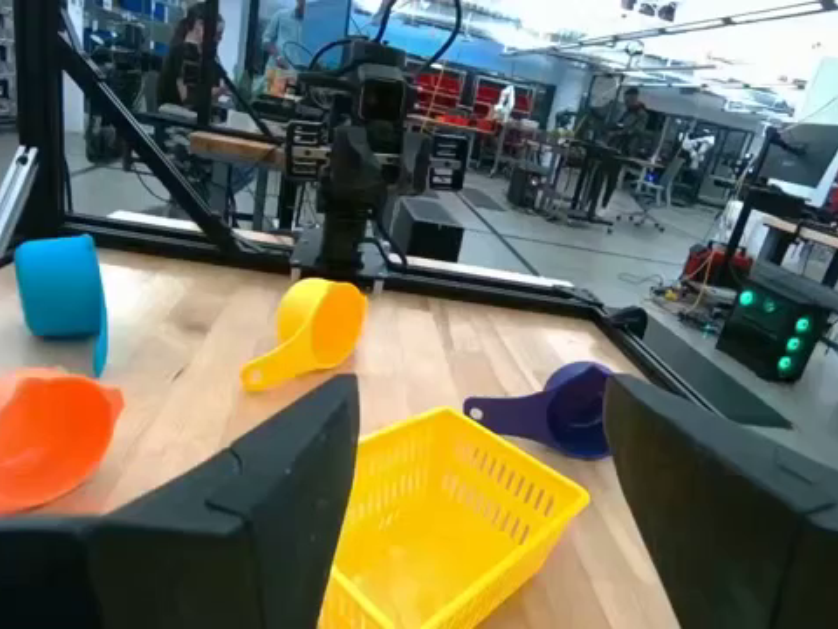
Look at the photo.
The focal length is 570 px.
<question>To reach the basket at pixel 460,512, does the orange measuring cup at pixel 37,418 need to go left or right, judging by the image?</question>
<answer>right</answer>
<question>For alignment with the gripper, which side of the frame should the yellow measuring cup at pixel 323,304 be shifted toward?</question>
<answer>right</answer>
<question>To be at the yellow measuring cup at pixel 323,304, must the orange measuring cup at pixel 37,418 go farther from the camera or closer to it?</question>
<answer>farther</answer>
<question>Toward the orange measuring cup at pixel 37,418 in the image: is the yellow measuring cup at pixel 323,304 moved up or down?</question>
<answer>down</answer>
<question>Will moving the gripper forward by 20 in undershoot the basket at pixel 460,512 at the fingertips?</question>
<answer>No</answer>
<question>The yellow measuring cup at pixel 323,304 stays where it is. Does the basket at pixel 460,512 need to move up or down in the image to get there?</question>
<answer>up</answer>
